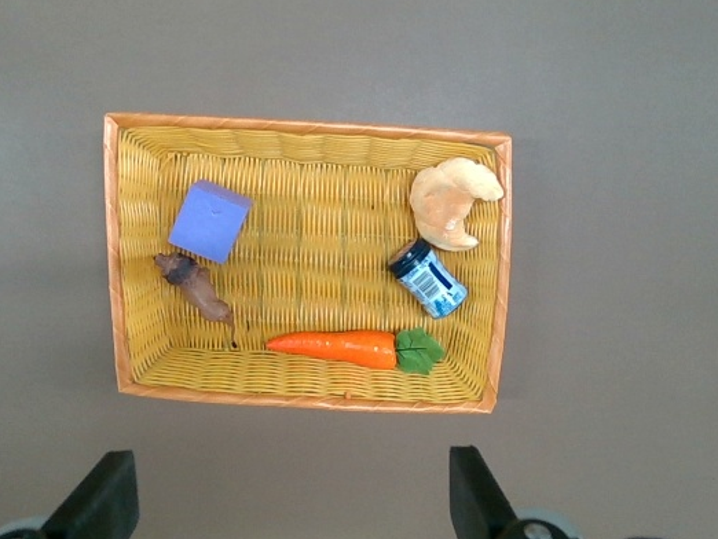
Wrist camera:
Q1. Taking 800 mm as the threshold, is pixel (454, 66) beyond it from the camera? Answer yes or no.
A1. no

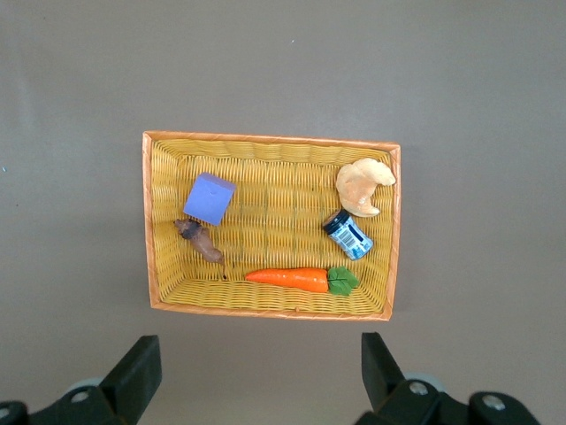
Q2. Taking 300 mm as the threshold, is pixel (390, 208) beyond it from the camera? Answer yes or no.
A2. yes

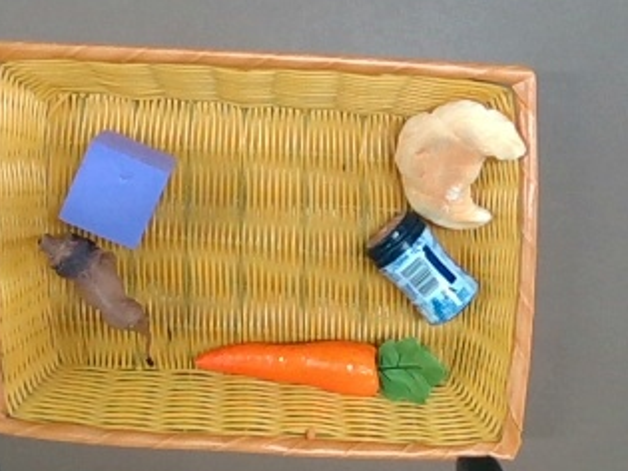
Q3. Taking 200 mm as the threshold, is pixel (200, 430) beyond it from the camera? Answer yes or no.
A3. yes

